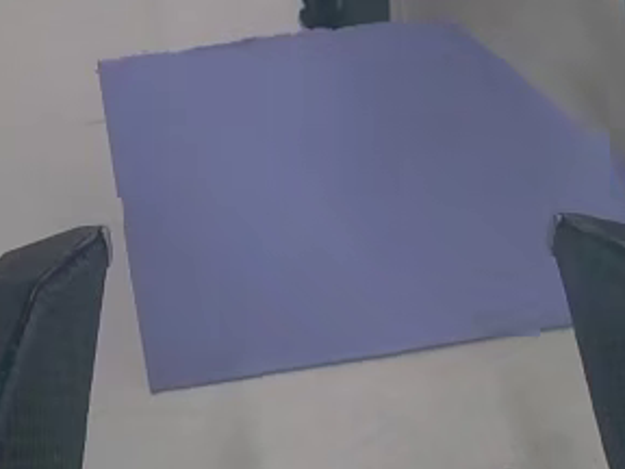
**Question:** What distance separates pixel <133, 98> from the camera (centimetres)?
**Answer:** approx. 21.0 cm

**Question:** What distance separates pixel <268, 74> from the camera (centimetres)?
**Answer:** approx. 21.2 cm

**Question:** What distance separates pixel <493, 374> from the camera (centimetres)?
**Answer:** approx. 17.5 cm

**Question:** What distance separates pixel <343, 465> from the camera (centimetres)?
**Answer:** approx. 16.5 cm

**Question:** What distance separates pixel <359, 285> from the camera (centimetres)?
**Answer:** approx. 18.5 cm

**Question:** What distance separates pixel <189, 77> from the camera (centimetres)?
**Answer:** approx. 21.3 cm

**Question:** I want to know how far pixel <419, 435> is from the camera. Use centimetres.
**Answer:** approx. 16.8 cm

